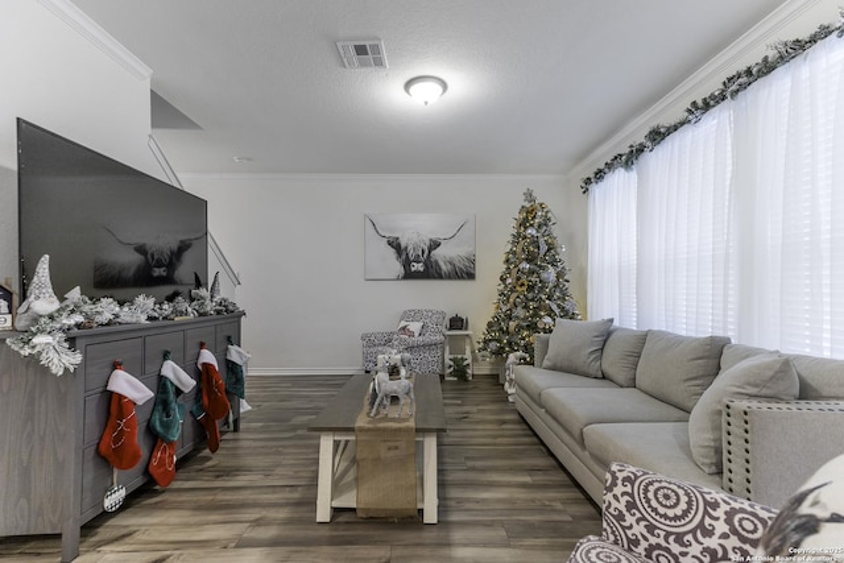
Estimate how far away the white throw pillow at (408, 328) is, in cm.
503.5
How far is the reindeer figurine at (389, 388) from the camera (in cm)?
211.3
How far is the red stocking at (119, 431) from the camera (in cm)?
189.0
